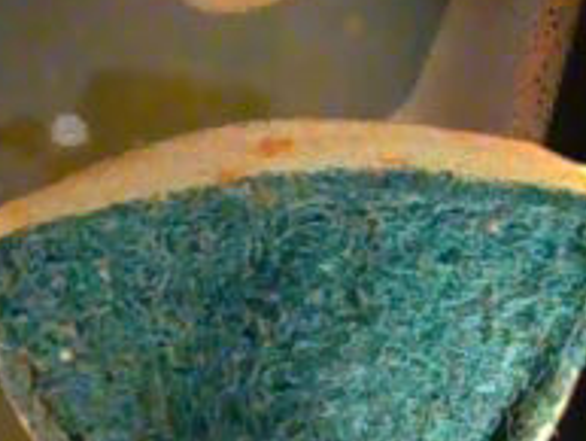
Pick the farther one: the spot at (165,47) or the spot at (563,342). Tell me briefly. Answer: It would be the spot at (165,47).
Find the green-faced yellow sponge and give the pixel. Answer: (305,402)
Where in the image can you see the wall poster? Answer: I don't see any wall poster in this image.
